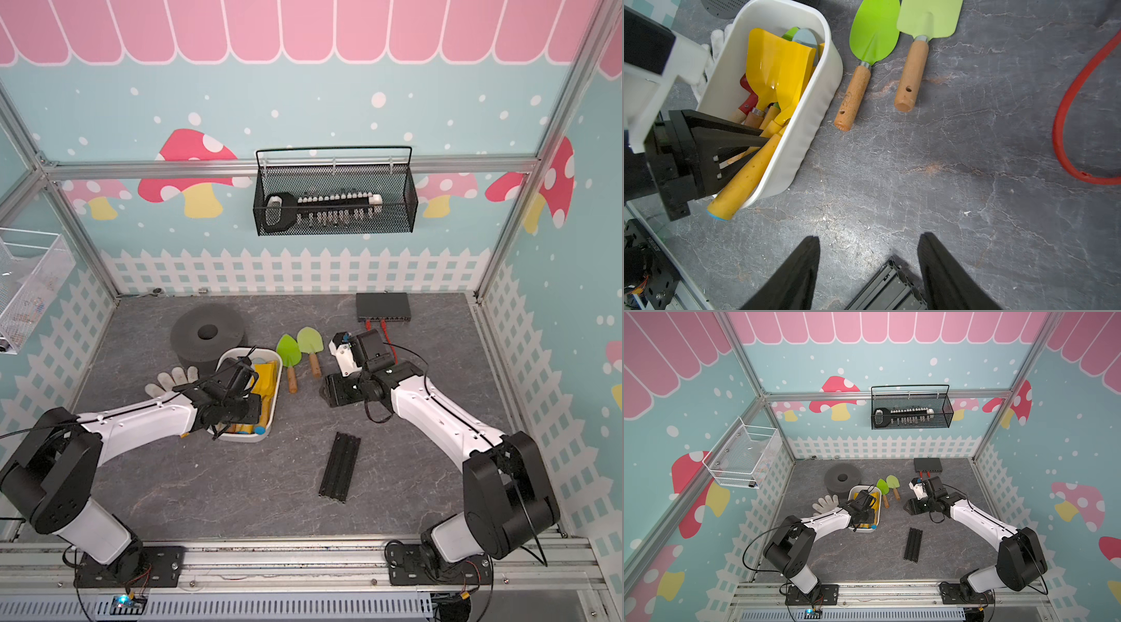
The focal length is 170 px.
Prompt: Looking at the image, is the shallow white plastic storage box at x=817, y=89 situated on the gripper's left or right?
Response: left

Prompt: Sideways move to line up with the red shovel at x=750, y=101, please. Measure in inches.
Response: left: 7.3 inches

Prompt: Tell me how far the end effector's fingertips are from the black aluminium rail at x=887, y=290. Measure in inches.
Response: 5.1 inches

